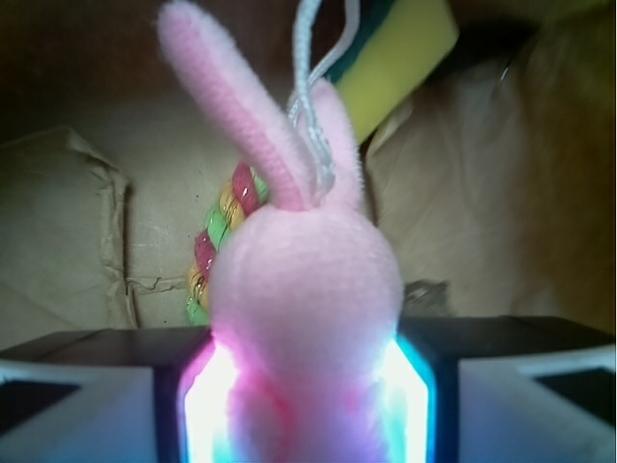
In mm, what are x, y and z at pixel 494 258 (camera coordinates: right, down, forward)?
(96, 11, 148)

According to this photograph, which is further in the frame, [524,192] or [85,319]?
[524,192]

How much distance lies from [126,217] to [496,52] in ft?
0.52

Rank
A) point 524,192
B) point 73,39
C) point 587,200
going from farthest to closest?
point 524,192
point 587,200
point 73,39

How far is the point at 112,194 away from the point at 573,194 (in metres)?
0.18

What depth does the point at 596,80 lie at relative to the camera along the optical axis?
94 mm

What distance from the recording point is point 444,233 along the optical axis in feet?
0.48

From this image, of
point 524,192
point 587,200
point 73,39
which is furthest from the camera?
point 524,192

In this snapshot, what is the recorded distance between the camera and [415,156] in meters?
0.14

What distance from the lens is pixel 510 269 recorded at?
145 mm

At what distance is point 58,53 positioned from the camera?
93mm

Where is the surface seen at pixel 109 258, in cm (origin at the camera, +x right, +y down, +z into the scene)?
(-6.5, 0.8, 11.1)

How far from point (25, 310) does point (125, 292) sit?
3.5 centimetres

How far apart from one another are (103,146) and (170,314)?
66 millimetres

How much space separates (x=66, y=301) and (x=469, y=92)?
0.605 feet

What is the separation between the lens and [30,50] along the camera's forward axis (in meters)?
0.09

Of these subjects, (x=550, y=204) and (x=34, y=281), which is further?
(x=550, y=204)

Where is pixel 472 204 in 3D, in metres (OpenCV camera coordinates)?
(0.087, -0.015, 0.151)

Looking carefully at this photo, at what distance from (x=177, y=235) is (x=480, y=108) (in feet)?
0.47

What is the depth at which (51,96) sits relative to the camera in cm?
10.2

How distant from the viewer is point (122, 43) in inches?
3.93

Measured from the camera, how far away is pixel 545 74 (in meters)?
0.11

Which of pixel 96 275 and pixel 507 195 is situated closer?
pixel 96 275
